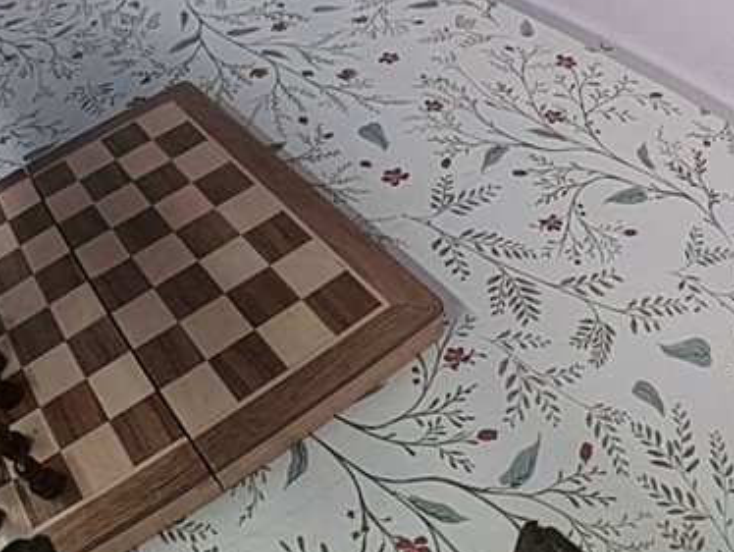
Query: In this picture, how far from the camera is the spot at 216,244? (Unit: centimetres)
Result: 37.9cm
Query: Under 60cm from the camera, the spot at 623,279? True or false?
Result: true
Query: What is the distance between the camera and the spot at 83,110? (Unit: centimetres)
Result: 51.8cm
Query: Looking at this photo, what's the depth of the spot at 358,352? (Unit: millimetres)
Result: 328mm
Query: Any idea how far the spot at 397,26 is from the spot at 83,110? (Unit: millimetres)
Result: 283mm
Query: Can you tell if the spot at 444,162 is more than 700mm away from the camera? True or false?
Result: false
